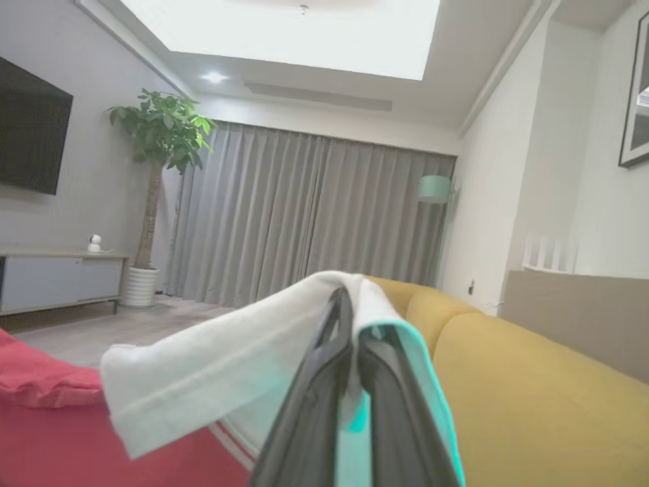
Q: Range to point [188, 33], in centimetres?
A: 287 centimeters
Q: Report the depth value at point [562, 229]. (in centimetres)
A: 152 centimeters
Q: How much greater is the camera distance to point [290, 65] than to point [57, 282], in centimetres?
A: 83 centimeters
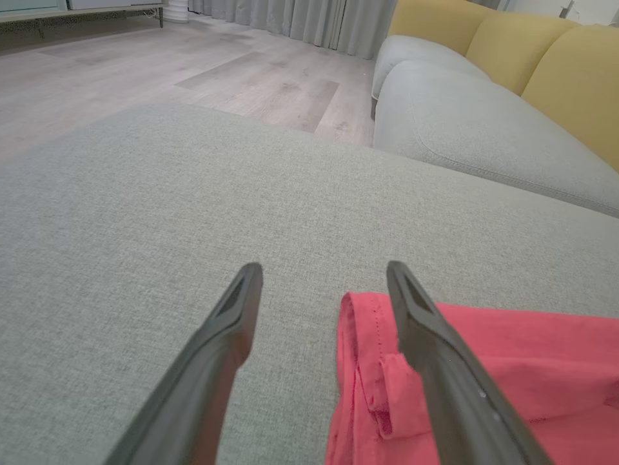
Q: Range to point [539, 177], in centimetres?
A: 58 centimeters
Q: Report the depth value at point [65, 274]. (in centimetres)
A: 19 centimeters
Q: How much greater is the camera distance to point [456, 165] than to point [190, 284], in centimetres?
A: 38 centimeters
